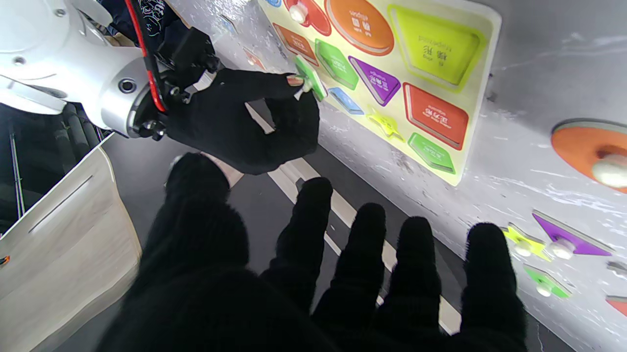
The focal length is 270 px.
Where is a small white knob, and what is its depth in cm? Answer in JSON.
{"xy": [610, 166], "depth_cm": 10.6}
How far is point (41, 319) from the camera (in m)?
0.746
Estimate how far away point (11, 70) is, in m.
0.192
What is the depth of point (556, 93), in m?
0.110
